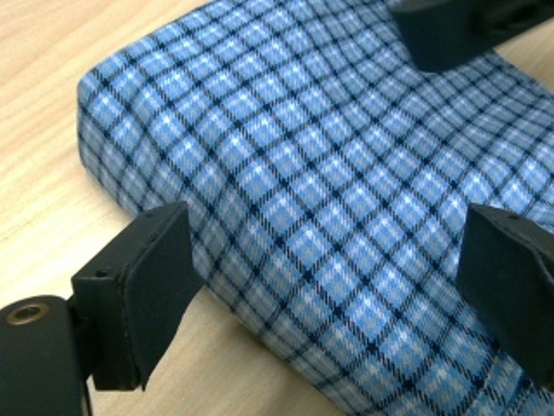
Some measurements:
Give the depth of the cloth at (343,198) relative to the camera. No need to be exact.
about 11 cm

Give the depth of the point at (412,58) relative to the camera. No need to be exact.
about 11 cm

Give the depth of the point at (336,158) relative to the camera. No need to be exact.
about 11 cm

